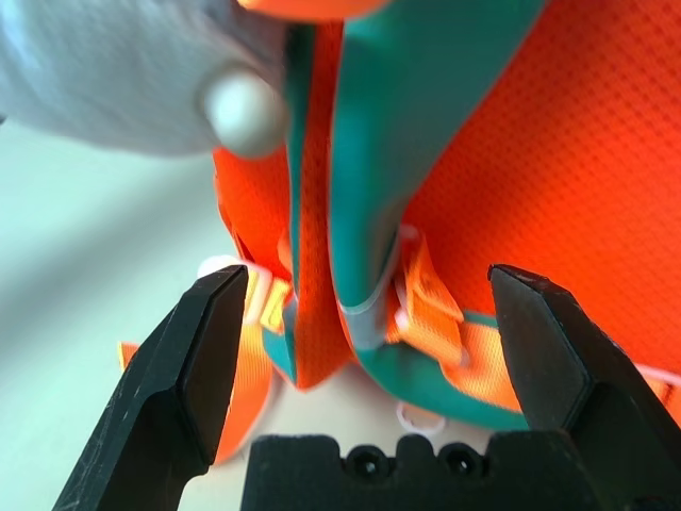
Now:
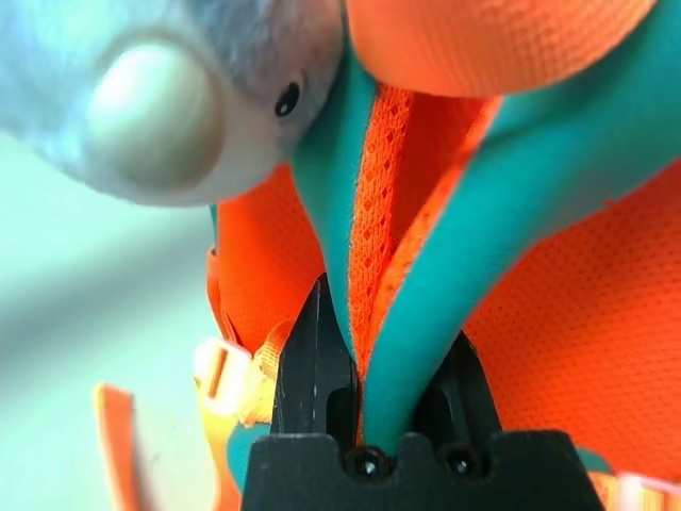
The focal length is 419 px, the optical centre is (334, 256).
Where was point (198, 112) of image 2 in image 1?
out of view
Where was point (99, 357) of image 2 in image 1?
[122, 308]
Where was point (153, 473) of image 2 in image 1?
hidden
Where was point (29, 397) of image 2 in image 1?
[66, 348]
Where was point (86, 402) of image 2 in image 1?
[113, 348]
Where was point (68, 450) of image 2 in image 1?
[101, 390]
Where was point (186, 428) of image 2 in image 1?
hidden
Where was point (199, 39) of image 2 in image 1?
out of view
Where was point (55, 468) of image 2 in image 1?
[91, 405]
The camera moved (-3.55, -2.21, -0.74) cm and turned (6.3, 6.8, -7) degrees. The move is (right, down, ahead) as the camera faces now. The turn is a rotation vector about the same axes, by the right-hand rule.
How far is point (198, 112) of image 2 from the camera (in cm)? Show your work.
Same point in image 1: out of view, so can't triangulate
Estimated depth ≈ 6.4 cm
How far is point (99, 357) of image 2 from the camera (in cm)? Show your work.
Same point in image 1: (122, 308)
Lens distortion: small
Without the rotation = (122, 308) rotated by (-6.3, -6.8, 7) degrees = (42, 329)
Disparity in x = 42 - 99 = -57 px
Pixels from centre = 42 - 334 = -292 px
Depth = (focal length × move right - pixels from centre × move ahead) / disparity = (419 × (-3.55) - (-292) × (-0.74)) / (-57) = (-1487.45 - 216.08) / (-57) = -1703.53 / (-57) = 29.9 cm
